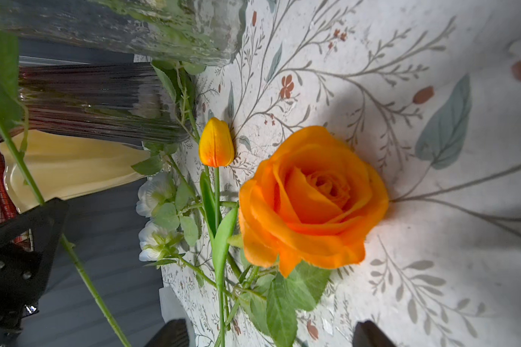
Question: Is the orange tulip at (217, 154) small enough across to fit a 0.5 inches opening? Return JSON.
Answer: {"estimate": false}

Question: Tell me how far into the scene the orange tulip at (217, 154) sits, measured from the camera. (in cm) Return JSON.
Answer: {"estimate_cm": 24.4}

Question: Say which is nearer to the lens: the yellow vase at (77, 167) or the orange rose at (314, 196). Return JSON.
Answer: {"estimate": "orange rose"}

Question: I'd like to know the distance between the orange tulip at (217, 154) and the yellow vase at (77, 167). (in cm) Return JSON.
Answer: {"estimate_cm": 31.5}

